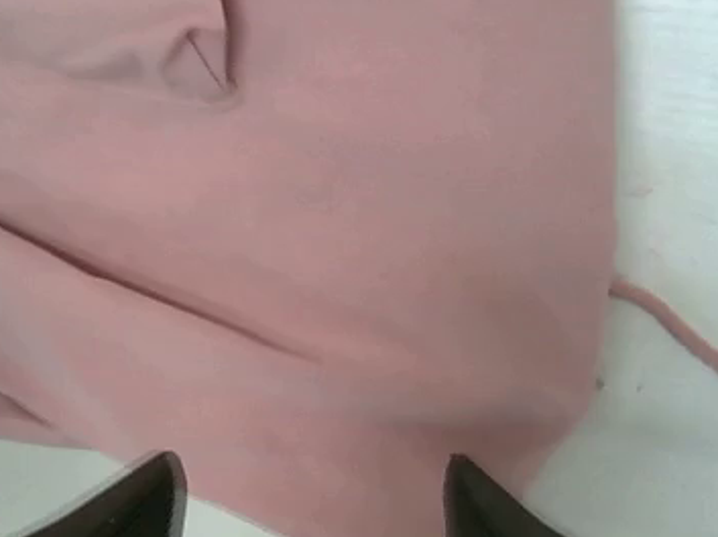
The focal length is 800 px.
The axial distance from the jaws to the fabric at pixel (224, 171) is 0.15 m.
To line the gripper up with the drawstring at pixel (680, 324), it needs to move 0.12 m to the right.
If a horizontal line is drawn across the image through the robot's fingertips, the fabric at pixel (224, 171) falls above it.
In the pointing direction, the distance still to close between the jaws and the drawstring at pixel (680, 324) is 0.11 m.
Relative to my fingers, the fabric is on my left.
